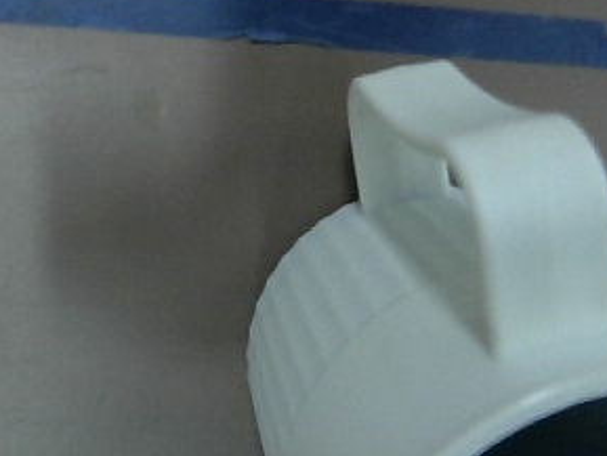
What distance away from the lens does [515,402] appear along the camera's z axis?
13.0cm

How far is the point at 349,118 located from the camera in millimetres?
202

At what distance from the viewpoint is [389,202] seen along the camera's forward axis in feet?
0.651

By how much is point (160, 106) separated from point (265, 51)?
0.078 feet

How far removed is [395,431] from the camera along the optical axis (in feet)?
0.450

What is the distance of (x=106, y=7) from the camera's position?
0.186 m

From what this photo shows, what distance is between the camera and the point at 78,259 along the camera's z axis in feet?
0.659

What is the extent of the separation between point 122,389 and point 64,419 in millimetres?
15

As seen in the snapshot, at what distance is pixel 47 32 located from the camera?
0.607 feet

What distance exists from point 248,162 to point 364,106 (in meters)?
0.028

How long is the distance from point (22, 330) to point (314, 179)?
7.0 cm

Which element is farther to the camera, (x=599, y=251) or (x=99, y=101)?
(x=99, y=101)

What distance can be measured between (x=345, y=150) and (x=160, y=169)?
3.9cm

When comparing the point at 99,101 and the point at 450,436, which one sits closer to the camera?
the point at 450,436

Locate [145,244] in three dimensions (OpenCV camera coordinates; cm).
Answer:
(-3.3, 0.4, 20.3)

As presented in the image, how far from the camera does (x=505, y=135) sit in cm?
13.8

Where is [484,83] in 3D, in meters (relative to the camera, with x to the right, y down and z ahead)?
(0.037, -0.030, 0.206)

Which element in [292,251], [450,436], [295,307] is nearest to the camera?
[450,436]

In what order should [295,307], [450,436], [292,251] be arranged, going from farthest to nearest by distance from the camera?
[292,251], [295,307], [450,436]

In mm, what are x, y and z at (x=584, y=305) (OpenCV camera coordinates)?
(39, 11, 138)

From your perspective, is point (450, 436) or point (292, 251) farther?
point (292, 251)

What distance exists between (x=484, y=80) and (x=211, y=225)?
6.4 cm

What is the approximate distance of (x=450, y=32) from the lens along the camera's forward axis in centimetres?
20.0
